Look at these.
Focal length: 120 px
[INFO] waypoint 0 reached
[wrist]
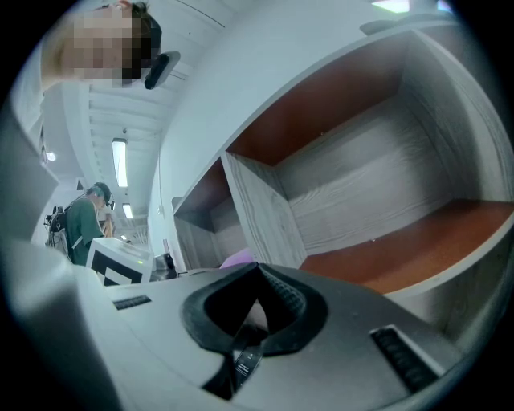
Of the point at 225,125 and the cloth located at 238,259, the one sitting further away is the point at 225,125.
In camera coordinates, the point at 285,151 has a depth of 22.4cm.
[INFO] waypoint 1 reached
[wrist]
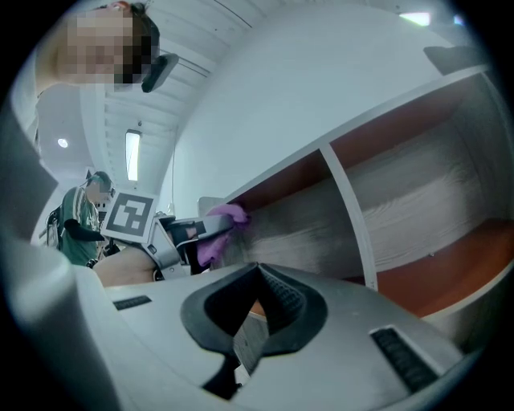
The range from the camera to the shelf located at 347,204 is 9.9cm.
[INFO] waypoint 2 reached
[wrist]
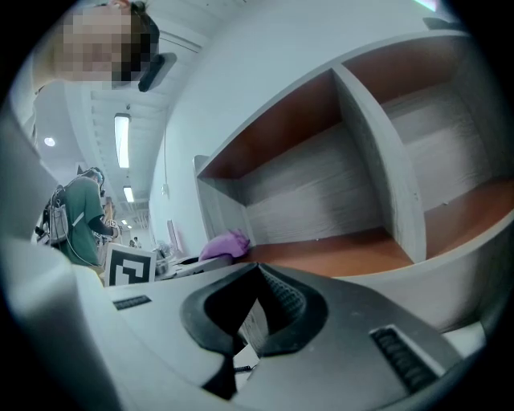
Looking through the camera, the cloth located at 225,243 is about 20.7cm away.
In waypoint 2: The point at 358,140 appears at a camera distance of 14.4cm.
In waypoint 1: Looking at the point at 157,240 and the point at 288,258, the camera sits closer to the point at 157,240.
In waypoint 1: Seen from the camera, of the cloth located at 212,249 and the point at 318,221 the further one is the point at 318,221.
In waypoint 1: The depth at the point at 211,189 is 54.9cm.
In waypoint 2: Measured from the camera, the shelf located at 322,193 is 22.2cm away.
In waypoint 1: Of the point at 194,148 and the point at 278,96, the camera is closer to the point at 278,96.
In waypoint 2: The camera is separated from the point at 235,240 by 21.5cm.
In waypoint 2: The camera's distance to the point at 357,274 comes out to 8.9cm.
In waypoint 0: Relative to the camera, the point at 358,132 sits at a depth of 15.8cm.
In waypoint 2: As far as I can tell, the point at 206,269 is 16.2cm from the camera.
